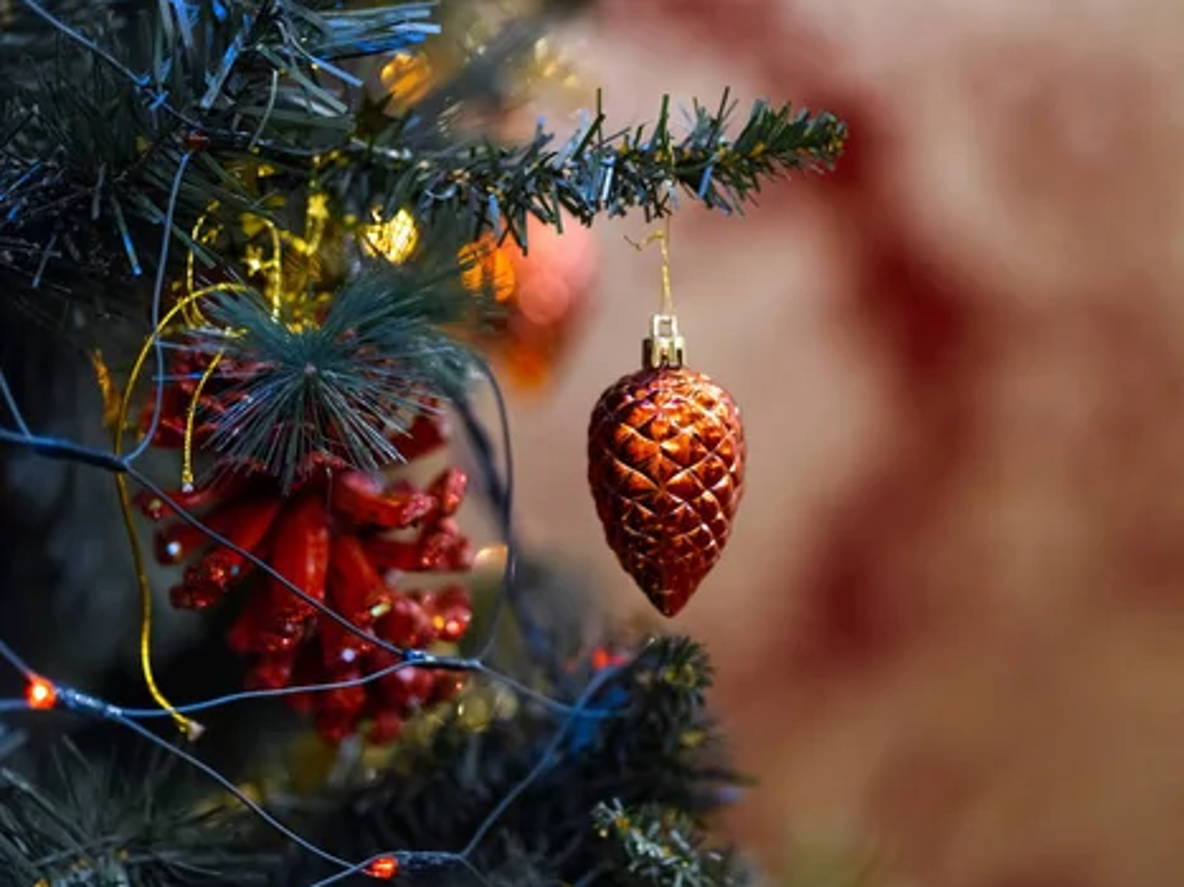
Question: Tell me how wide the red pinecone ornament seen at (320, 563) is. [cm]
Answer: approximately 7.6 cm

